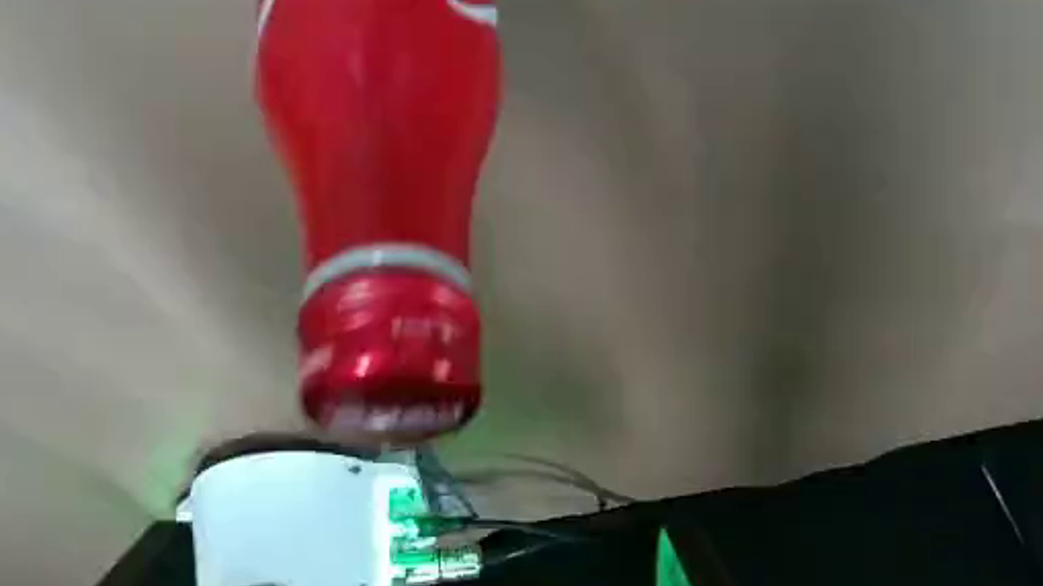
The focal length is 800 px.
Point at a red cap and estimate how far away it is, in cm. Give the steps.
Pixel: (386, 337)
Opposite edges: (302, 357), (478, 357)
Span in the image = 478 - 302 = 176 px
Physical span ≈ 2.6 cm
Distance = focal length * physical span / span in the image = 800 * 2.6 / 176 = 11.8 cm
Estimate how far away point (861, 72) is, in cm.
31.3
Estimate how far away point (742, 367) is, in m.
0.51
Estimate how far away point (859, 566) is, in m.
0.65
